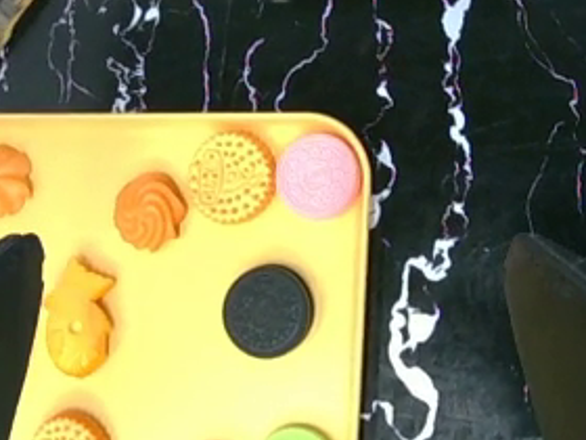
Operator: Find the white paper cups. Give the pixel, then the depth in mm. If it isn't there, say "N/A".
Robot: N/A
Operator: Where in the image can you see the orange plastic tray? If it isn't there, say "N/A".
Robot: column 170, row 338
